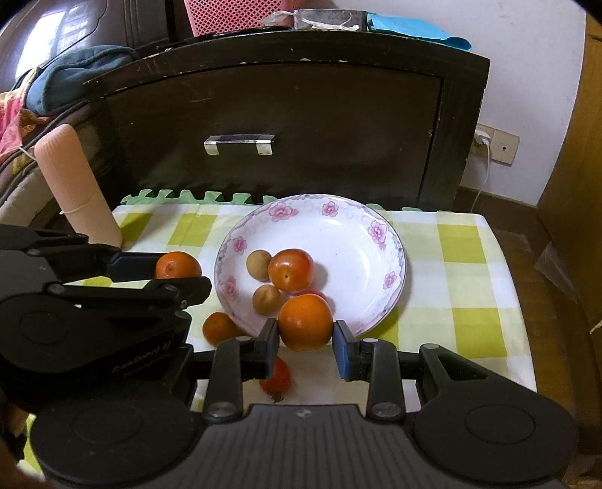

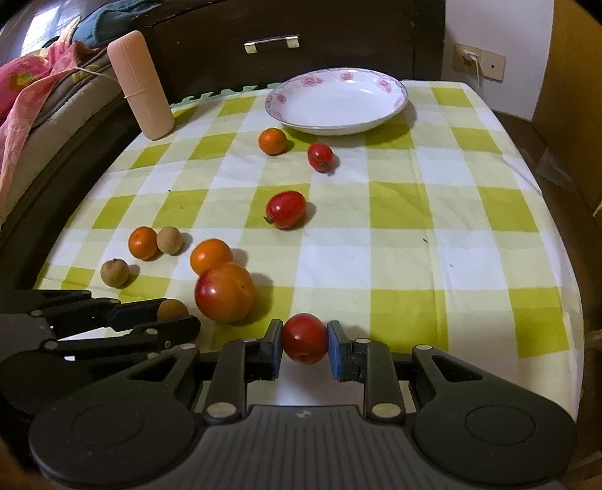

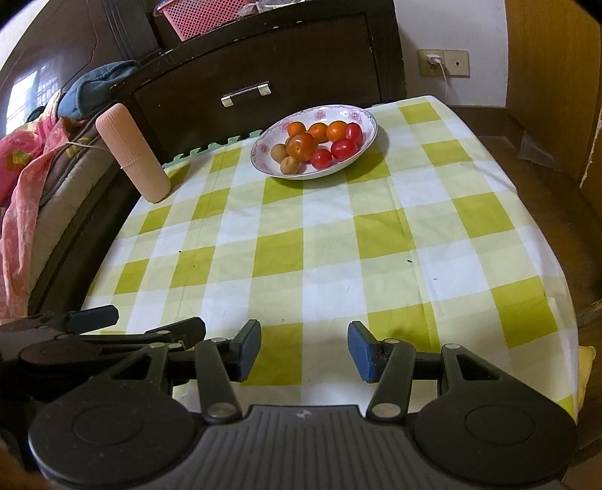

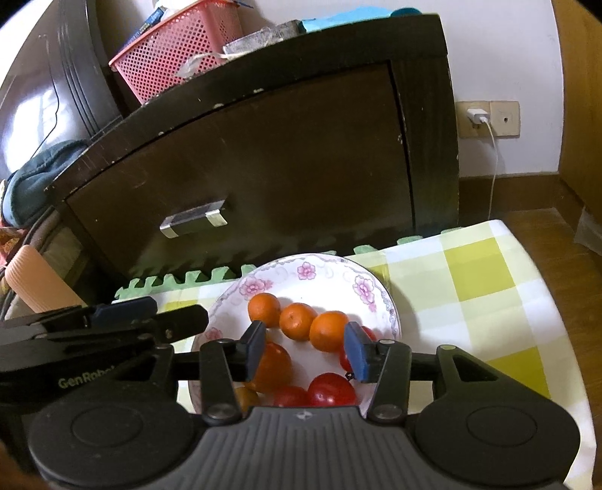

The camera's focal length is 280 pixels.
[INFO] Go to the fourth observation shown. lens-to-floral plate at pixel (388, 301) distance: 19.7 cm
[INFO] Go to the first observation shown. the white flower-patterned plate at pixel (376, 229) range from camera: 28.7 cm
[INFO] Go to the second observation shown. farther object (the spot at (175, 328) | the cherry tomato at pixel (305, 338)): the spot at (175, 328)
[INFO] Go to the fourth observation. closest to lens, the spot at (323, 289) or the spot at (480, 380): the spot at (480, 380)
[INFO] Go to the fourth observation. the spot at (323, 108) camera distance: 20.8 cm
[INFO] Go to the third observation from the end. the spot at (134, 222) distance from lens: 28.1 cm
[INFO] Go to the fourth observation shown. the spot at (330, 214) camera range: 27.7 cm
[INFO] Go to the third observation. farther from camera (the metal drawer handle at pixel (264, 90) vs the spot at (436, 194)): the metal drawer handle at pixel (264, 90)
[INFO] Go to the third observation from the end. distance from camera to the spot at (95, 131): 35.2 cm
